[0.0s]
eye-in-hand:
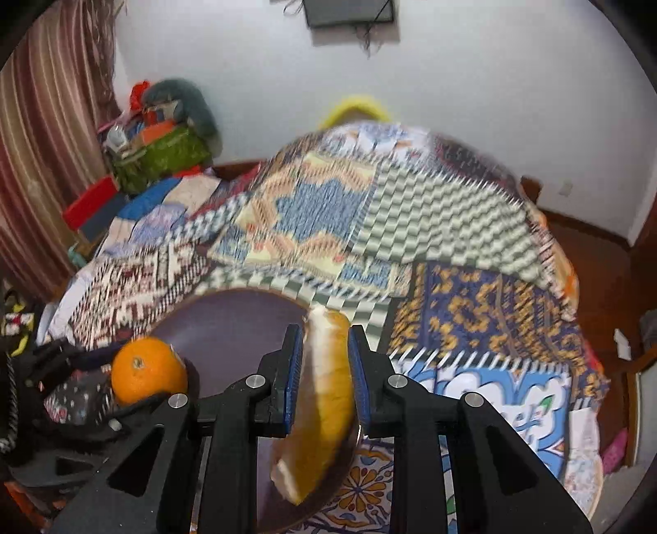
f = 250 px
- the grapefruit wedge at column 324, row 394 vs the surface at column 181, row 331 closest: the grapefruit wedge at column 324, row 394
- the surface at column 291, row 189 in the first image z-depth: 0.360 metres
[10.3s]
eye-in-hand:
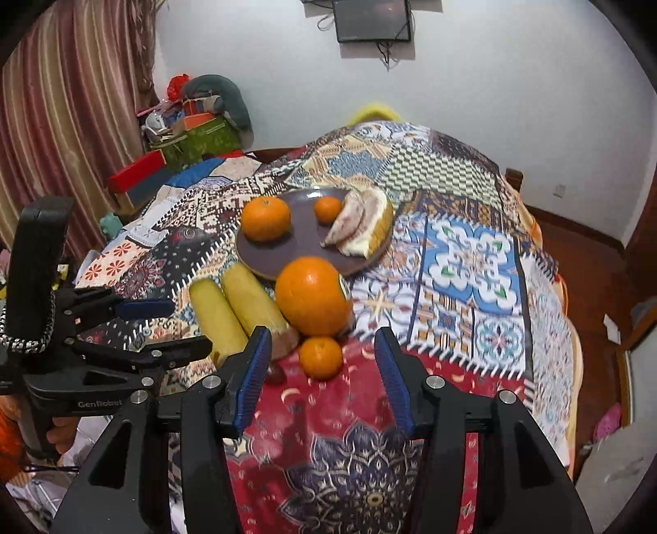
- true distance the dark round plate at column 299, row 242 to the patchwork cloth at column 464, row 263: 0.202 metres
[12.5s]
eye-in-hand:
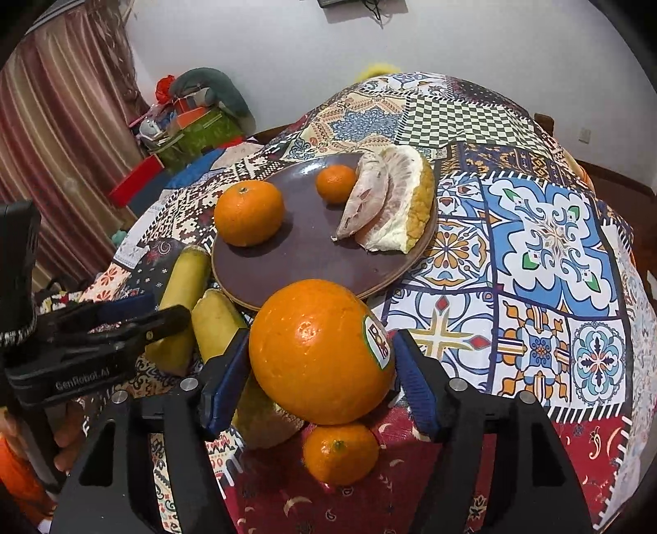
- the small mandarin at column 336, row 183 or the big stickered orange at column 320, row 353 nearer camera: the big stickered orange
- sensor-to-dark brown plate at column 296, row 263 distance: 0.197 metres
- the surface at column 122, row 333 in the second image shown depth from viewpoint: 0.218 metres
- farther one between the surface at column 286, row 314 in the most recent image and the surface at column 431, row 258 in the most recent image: the surface at column 431, row 258 in the most recent image
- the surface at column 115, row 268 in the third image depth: 0.331 metres
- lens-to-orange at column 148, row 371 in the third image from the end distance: 0.136 metres
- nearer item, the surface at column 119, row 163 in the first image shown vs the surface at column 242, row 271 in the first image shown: the surface at column 242, row 271 in the first image shown
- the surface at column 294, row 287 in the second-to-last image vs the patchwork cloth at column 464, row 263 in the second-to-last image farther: the patchwork cloth at column 464, row 263 in the second-to-last image
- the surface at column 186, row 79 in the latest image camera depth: 1.108 metres
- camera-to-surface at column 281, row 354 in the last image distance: 0.090 metres
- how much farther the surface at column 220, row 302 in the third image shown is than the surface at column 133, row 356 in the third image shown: 0.059 metres
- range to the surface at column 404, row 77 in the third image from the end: 0.866 metres
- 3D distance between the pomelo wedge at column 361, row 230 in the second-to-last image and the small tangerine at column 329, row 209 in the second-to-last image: 0.063 metres
